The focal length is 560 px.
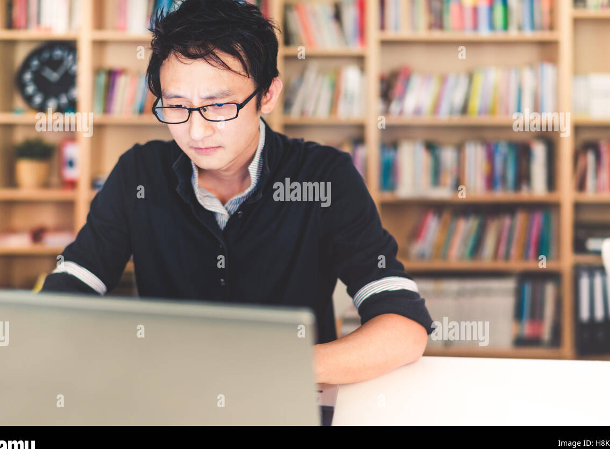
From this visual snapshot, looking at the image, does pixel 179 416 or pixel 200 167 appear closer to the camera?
pixel 179 416

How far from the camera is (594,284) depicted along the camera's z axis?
111 inches

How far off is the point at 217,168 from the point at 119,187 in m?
0.28

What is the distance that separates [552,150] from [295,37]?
1450 millimetres

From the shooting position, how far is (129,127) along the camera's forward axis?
3086mm

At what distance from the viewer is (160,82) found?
1.09 metres

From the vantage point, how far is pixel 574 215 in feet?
10.0

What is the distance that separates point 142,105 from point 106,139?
1.11 ft

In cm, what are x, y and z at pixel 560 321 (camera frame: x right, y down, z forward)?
(132, 50, 289)

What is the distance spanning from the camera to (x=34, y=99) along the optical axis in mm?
2943

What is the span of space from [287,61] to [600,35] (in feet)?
5.59

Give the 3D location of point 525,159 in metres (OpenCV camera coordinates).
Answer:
(1.14, -0.34, 2.87)

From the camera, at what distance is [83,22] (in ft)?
9.26

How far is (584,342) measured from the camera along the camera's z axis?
9.33 feet

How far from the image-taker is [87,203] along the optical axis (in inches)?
114

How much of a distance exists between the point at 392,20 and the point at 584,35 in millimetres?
1083

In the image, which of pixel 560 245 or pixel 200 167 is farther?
pixel 560 245

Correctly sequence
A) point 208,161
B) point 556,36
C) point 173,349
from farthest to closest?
1. point 556,36
2. point 208,161
3. point 173,349

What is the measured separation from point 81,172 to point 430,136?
6.14 ft

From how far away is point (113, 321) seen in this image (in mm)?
445

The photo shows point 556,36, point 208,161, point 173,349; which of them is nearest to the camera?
point 173,349

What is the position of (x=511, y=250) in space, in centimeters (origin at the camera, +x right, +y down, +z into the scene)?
(108, 14, 291)

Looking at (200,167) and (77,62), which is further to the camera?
(77,62)
